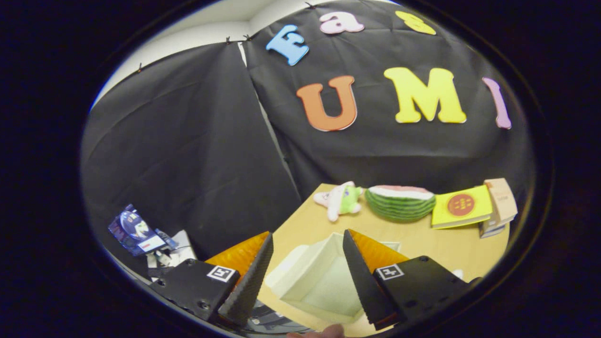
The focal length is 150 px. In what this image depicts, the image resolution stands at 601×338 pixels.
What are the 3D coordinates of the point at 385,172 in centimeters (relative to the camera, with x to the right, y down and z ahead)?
(43.1, 1.7, 69.6)

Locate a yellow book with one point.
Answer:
(461,206)

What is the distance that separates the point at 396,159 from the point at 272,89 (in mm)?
822

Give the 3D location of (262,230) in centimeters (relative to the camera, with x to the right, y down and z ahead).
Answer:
(-29.4, 52.9, 105.1)

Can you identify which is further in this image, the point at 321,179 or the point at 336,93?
the point at 321,179

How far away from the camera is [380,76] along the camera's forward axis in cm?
47.1

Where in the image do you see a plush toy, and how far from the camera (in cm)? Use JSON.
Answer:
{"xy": [340, 200], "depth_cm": 65.6}

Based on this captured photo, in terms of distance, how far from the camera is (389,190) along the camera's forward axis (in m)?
0.505

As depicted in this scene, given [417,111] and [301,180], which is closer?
[417,111]

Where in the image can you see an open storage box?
(316,278)

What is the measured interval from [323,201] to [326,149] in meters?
0.326

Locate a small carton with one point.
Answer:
(500, 203)

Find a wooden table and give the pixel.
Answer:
(439,248)

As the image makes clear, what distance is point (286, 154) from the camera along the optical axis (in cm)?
104.8

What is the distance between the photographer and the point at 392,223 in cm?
51.7

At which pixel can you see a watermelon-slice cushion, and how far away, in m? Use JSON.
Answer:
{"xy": [399, 201], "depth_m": 0.452}

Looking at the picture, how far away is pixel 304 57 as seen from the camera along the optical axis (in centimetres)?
58.9

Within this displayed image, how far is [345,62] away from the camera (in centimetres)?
51.2

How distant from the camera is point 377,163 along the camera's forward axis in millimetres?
700

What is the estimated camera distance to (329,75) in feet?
1.961

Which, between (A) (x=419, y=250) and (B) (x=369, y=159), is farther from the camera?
(B) (x=369, y=159)

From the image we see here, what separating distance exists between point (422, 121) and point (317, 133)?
55.3 cm

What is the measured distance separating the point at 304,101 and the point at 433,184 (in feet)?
2.798
